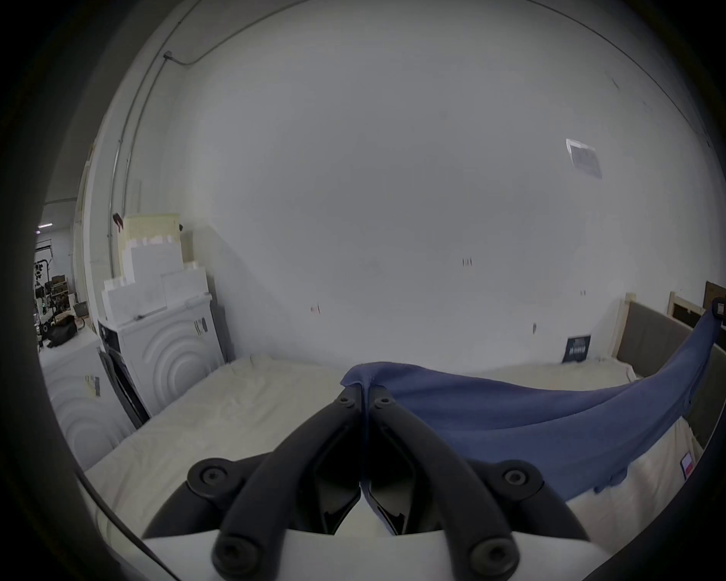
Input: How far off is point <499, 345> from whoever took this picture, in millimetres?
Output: ~786 millimetres
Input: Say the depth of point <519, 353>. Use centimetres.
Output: ~76.8 centimetres
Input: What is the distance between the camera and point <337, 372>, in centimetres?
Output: ~87.8 centimetres
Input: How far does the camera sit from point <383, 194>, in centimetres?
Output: ~78.5 centimetres
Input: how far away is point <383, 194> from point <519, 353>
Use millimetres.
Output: ~890 millimetres
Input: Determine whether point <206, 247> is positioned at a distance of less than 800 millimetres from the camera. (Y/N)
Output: N
